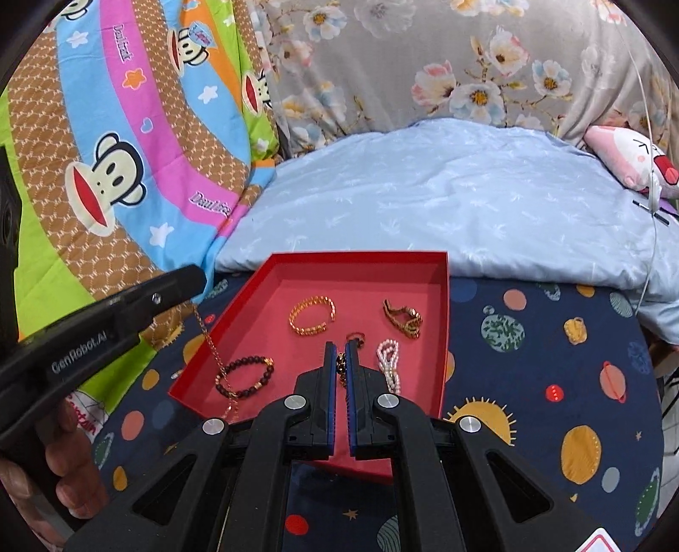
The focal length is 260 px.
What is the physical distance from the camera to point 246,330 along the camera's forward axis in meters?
0.318

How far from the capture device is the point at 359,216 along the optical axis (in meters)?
0.428

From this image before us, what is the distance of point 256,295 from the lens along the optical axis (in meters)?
0.337

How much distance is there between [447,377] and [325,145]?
3.540 ft

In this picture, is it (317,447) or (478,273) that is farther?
(478,273)

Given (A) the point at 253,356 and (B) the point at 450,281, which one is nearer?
(A) the point at 253,356

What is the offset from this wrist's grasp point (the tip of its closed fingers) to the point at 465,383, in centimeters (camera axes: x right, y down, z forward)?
(11.1, 5.1, 7.7)

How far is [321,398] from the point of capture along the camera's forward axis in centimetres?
8.3

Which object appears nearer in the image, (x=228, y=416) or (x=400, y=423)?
(x=400, y=423)

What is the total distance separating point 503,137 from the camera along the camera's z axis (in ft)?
2.213

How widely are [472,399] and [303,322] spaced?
0.207 meters

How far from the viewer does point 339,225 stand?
421 mm

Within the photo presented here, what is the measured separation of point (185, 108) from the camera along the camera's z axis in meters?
0.503

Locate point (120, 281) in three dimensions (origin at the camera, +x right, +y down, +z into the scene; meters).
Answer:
(-0.374, -0.008, 0.330)

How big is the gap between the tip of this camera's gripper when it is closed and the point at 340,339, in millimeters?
155

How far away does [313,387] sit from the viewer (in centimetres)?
8.9

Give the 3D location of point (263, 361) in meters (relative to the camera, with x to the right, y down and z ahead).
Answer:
(-0.086, 0.083, 0.274)

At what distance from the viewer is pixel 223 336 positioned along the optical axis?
11.06 inches

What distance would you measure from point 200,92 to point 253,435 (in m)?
0.856

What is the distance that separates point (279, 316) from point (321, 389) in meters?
0.257

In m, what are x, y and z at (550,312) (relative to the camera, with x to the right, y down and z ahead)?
(0.244, 0.030, 0.233)

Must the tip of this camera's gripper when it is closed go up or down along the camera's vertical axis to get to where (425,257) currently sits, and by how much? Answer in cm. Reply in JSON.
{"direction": "up", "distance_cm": 6.9}

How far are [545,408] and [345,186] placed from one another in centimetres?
53.6

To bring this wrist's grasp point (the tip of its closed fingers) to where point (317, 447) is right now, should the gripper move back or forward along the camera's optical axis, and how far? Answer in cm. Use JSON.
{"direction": "back", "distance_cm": 6.3}

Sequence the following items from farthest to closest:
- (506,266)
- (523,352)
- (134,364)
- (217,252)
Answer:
(217,252) > (134,364) > (506,266) > (523,352)

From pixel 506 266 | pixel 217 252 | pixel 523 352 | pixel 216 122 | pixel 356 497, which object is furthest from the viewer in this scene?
pixel 216 122

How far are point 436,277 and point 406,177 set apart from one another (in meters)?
0.326
